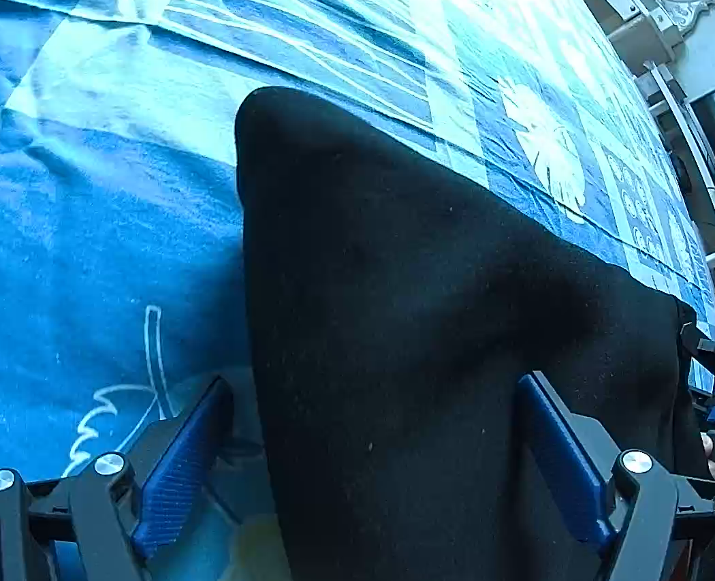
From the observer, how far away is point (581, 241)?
0.28 metres

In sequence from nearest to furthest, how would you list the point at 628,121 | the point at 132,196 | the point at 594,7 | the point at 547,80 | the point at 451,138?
the point at 132,196, the point at 451,138, the point at 547,80, the point at 628,121, the point at 594,7

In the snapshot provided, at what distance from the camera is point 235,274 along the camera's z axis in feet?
0.39

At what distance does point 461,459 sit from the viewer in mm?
99

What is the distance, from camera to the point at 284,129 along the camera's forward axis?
9.2cm

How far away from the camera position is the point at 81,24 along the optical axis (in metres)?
0.11

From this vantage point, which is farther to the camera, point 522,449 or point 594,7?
point 594,7

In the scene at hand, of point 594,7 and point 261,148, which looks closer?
point 261,148

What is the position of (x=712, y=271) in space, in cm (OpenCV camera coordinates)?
(146.1, -5.5, 126.9)

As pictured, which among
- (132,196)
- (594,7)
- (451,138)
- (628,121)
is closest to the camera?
(132,196)

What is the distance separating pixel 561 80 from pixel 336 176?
0.45 meters

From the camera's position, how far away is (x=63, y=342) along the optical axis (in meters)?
0.09

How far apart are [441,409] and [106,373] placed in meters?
0.08

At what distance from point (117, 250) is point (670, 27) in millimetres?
2695

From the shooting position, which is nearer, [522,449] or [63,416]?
[63,416]

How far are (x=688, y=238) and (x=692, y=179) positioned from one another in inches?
48.98

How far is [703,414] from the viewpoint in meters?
0.25

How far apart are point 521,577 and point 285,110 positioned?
14.9cm

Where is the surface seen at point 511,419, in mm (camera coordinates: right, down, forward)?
(44, 38, 112)

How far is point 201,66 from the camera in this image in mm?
133

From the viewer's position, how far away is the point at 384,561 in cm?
8.3

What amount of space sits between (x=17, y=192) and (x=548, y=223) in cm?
27.3

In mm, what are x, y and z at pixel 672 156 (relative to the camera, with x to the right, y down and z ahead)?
(1481, -614, 1489)
